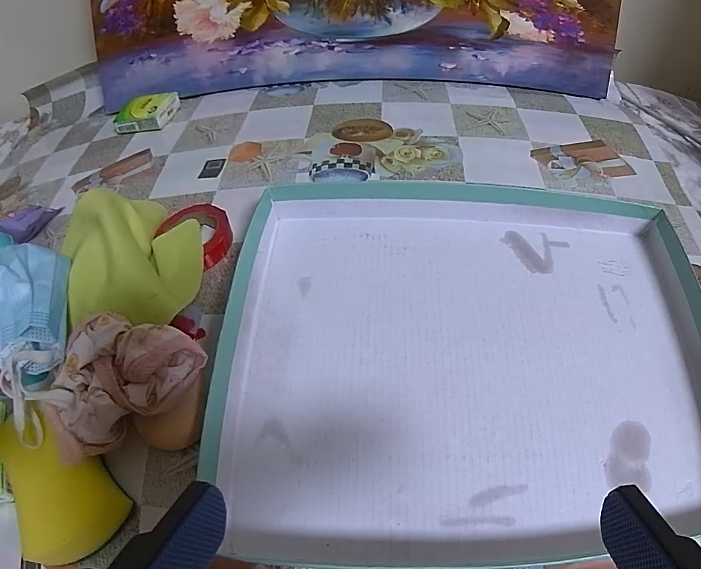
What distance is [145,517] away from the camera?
0.207 meters

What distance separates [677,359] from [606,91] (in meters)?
0.351

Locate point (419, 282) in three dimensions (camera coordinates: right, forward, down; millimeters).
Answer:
(43, 285, -2)

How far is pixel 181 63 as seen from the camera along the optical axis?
45.4 cm

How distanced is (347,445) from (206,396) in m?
0.083

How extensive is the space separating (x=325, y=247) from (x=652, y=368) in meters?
0.231

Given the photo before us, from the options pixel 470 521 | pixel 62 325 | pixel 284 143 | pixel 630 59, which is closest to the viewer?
pixel 470 521

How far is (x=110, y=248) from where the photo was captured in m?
0.260

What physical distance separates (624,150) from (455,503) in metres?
0.373

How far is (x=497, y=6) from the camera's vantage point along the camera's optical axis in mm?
397

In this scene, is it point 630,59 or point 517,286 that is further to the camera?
point 630,59

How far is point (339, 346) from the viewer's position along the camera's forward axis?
261mm

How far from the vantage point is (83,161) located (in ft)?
1.415

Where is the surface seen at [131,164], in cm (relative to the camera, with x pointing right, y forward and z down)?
(-22.2, 40.8, -12.6)

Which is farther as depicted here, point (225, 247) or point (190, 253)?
point (225, 247)

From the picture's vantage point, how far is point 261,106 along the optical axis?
0.443m

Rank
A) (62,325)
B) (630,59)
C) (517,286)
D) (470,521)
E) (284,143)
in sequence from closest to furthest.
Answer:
1. (470,521)
2. (62,325)
3. (517,286)
4. (284,143)
5. (630,59)

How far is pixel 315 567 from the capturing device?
16.5cm

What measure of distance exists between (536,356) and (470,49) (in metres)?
0.351

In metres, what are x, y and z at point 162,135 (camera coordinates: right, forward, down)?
(-0.202, 0.434, -0.163)

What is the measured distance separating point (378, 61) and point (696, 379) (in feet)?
1.386

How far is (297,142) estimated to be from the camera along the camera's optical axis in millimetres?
393

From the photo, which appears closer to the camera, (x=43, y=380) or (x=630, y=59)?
(x=43, y=380)
